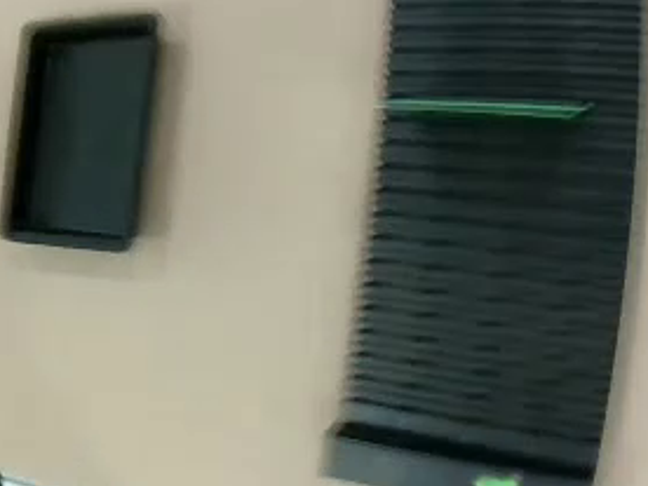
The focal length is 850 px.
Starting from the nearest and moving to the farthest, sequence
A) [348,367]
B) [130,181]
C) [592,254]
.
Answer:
[592,254] → [348,367] → [130,181]

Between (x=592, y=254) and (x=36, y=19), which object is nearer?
(x=592, y=254)

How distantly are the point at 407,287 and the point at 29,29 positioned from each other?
389mm

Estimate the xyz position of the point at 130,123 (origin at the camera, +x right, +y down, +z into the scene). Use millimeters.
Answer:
(-156, -98, 665)

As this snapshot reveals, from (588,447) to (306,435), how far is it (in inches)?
8.04

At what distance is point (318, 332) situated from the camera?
1.968 ft

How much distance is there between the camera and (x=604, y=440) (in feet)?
1.714

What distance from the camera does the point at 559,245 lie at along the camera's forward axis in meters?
0.520

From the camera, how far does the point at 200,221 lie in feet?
2.092

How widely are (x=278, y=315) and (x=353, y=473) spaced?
13.5 cm

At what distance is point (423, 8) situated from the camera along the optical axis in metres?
0.558

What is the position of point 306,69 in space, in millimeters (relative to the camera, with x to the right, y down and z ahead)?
(-12, -128, 612)

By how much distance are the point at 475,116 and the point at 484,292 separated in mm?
115

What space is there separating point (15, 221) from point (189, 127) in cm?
17.5

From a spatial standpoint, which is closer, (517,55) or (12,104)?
(517,55)

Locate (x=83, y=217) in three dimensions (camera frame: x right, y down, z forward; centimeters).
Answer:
(-19.9, -2.2, 67.7)

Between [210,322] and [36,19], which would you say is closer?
[210,322]

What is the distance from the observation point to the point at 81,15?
2.264 ft

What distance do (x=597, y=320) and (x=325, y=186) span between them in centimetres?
21.5

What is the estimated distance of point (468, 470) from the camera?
1.669 ft

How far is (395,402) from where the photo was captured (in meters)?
0.551

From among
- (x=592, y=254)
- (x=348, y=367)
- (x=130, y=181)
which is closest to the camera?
(x=592, y=254)

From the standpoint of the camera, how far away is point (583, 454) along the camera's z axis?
0.505m
